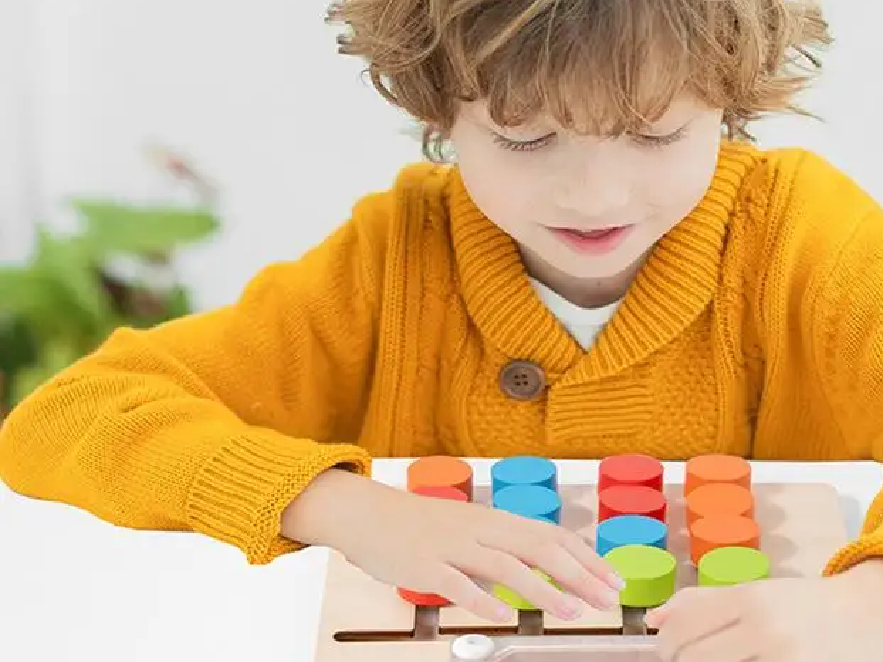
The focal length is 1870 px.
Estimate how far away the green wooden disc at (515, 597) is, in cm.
104.6
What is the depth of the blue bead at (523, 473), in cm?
115.6
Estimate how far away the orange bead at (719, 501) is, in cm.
112.8
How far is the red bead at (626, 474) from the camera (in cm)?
115.1
